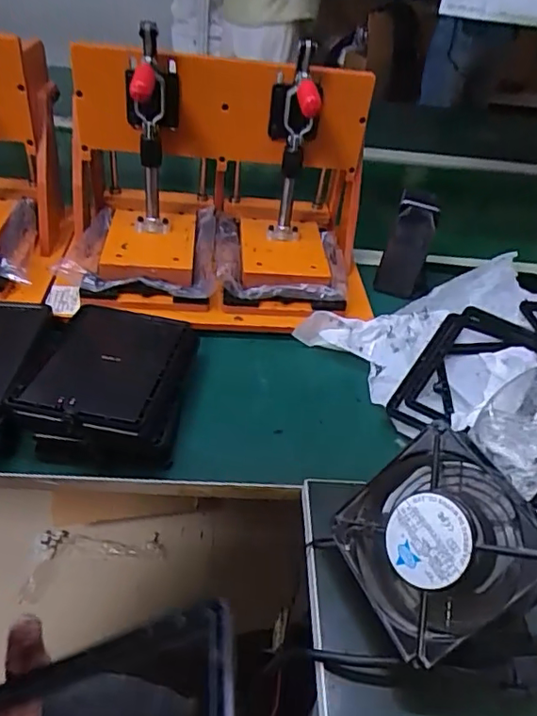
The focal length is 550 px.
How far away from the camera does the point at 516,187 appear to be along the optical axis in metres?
1.288

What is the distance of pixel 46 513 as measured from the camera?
1.222 m

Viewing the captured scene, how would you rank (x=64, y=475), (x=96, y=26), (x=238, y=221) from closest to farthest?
1. (x=64, y=475)
2. (x=238, y=221)
3. (x=96, y=26)

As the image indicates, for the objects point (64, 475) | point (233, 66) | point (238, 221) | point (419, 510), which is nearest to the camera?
point (419, 510)

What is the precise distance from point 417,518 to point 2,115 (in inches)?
23.47

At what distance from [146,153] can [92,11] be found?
65.0 centimetres

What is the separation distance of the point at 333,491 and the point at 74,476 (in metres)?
0.222

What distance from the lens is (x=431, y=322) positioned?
635mm

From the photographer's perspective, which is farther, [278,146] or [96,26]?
[96,26]

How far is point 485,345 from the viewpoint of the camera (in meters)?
0.607

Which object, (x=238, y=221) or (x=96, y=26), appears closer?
(x=238, y=221)

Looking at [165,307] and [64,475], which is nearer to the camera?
[64,475]

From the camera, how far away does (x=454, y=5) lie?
0.628 m

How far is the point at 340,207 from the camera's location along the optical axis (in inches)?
30.04

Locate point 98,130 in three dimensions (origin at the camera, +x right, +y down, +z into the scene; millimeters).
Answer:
(-193, -258, 628)

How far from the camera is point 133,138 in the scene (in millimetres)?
629

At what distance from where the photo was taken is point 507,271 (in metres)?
0.729

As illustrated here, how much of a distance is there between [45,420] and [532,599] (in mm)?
389

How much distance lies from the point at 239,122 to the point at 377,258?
283 mm

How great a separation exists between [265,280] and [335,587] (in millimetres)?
353

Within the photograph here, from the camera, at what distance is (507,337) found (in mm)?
605

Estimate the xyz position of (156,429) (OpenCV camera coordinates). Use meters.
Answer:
(-0.097, 0.062, 0.484)

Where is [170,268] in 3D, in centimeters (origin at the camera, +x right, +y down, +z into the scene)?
(-11.2, -10.3, 63.4)
